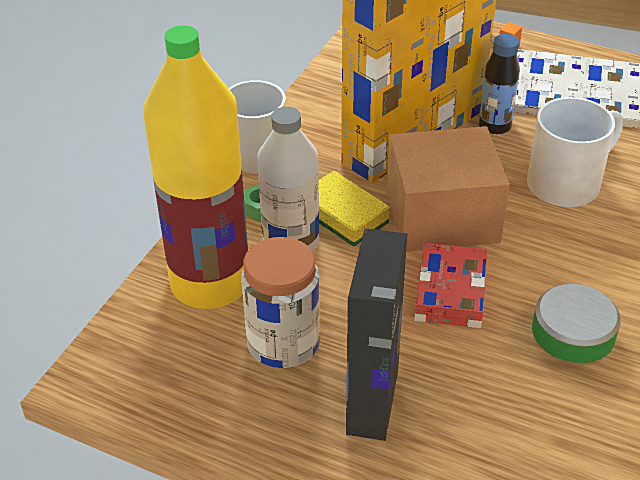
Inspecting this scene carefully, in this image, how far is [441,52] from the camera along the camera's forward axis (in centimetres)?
120.9

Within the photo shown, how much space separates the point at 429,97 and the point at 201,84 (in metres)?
0.39

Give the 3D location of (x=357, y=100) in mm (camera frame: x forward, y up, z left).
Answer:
(1187, 160, -43)

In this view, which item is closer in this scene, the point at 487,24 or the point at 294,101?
the point at 487,24

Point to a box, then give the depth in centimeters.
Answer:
(451, 285), 108.6 centimeters

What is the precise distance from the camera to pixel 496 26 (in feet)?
4.92

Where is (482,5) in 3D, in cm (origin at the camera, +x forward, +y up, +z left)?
(122.1, 27.7, -19.2)

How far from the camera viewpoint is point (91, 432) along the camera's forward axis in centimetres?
98.8

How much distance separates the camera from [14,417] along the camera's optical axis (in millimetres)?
1873

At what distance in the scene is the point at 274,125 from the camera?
105.4cm

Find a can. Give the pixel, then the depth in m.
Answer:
(576, 323), 1.034 m

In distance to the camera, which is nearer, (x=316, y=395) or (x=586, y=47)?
(x=316, y=395)

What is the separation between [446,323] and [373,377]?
18.9cm

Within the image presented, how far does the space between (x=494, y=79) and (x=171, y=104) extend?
0.48m

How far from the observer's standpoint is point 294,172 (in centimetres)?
107.0

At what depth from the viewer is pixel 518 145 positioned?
129.8 centimetres

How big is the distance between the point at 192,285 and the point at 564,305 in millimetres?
383

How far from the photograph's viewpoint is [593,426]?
986 mm

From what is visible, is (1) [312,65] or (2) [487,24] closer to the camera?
(2) [487,24]
